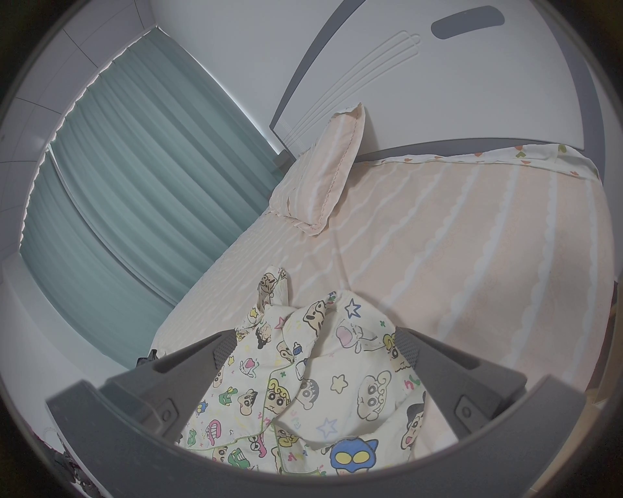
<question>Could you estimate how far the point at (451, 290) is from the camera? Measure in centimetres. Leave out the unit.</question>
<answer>15.7</answer>
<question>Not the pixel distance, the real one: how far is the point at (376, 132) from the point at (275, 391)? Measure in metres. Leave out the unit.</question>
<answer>0.692</answer>
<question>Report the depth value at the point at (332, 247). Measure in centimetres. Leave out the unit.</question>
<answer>36.4</answer>
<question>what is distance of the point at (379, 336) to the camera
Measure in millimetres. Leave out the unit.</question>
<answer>161</answer>
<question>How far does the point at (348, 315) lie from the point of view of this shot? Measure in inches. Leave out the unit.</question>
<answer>7.9</answer>
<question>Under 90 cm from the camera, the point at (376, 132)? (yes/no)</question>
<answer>Yes</answer>
